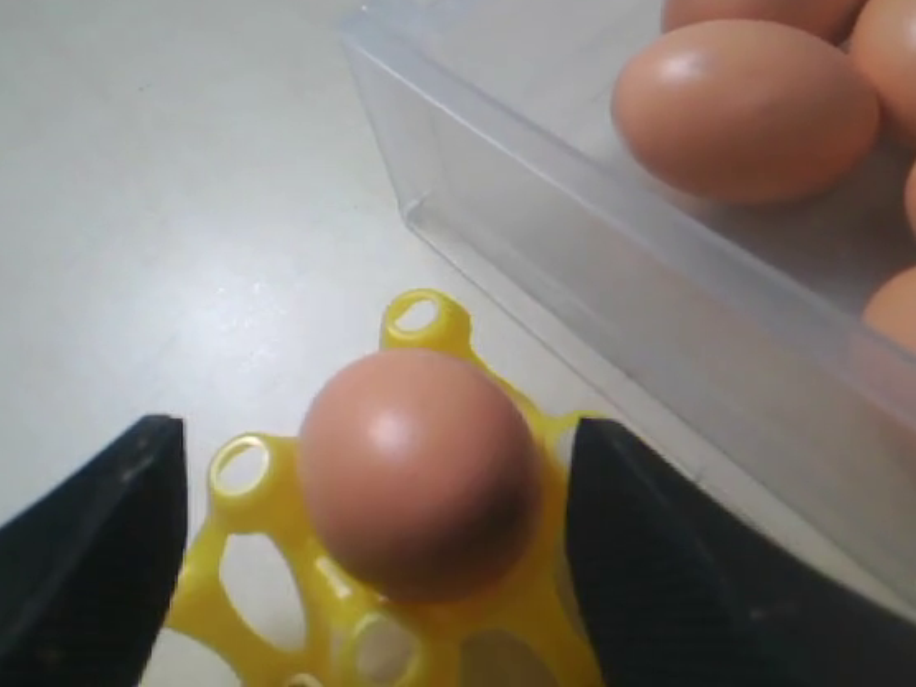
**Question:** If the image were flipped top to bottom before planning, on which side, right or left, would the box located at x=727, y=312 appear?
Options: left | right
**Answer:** right

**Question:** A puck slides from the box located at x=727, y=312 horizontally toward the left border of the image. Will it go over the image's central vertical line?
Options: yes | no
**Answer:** yes

